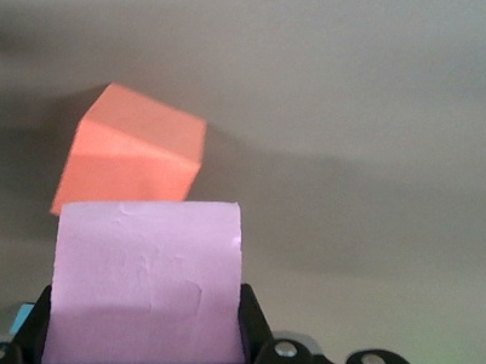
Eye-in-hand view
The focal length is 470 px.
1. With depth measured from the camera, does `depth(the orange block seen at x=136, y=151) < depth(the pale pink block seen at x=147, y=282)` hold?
no
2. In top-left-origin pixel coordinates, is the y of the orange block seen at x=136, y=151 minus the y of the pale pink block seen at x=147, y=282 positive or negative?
negative
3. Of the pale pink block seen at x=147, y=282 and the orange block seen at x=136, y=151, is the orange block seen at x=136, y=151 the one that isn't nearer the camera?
yes
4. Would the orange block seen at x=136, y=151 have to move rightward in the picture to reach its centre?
yes
